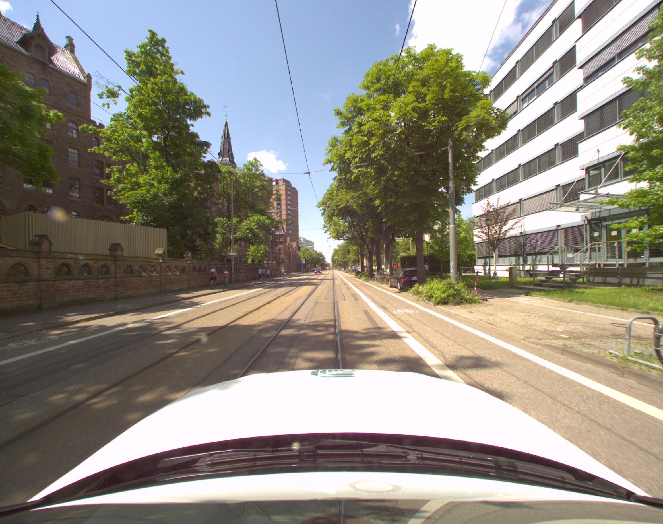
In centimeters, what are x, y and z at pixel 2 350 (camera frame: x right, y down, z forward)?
(-699, 186, 578)

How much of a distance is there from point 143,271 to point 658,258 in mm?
26679

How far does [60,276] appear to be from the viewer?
37.5ft

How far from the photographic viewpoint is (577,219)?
19330 millimetres

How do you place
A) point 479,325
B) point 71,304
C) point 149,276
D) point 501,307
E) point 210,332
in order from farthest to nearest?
point 149,276 > point 71,304 > point 501,307 > point 479,325 > point 210,332

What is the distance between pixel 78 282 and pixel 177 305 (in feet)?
13.0

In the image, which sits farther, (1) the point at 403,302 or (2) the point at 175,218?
(2) the point at 175,218

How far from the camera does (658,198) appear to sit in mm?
10145

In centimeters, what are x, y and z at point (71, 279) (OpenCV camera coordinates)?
(-1089, 74, 1144)

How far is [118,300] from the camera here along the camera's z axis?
13705 mm

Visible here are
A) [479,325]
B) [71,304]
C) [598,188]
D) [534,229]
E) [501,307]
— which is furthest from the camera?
[534,229]

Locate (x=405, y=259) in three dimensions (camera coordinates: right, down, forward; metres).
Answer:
(10.21, -0.30, 38.27)

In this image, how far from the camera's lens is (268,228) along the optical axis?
136ft

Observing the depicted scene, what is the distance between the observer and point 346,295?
14639 millimetres

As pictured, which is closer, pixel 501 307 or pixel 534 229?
pixel 501 307

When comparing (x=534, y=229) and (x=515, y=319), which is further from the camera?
(x=534, y=229)

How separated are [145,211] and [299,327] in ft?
69.3

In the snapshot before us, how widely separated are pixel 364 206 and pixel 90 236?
1993cm

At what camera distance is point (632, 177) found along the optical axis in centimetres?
1053

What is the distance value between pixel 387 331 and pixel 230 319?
15.5 ft

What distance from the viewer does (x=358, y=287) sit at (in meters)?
20.9

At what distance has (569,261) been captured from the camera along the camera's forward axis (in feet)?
54.8

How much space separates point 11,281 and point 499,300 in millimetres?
17985
